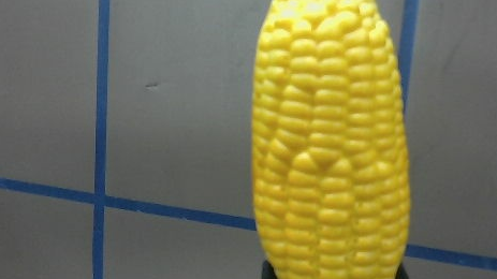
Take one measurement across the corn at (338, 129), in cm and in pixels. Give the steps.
True size ≈ 4.0 cm
Edge pixels: (252, 129), (404, 129)
Size in pixels = 404 - 252 = 152 px
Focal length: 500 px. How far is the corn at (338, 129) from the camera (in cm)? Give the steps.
Depth = focal length · true size / size in pixels = 500 · 4.0 / 152 = 13.2 cm
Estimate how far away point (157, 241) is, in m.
0.41
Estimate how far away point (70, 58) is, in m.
0.41
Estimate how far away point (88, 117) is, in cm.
41.2
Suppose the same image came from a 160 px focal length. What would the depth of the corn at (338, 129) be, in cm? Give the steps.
Depth = focal length · true size / size in pixels = 160 · 4.0 / 152 = 4.2 cm
